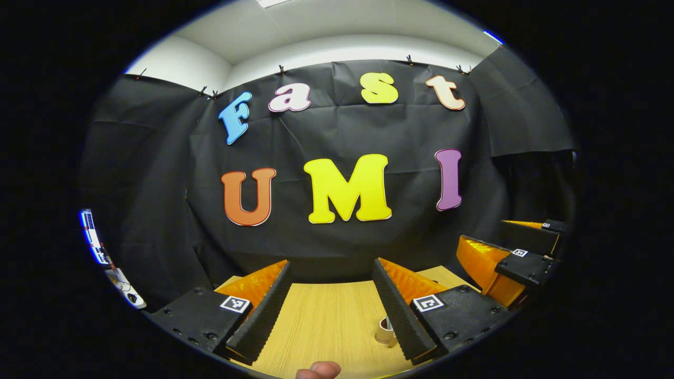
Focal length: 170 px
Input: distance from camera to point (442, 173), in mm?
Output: 361
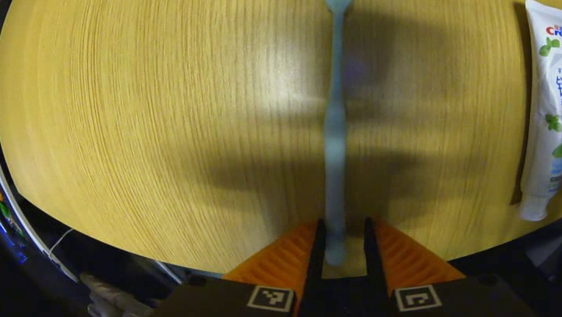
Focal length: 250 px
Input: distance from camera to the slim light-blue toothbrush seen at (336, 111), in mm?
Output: 109
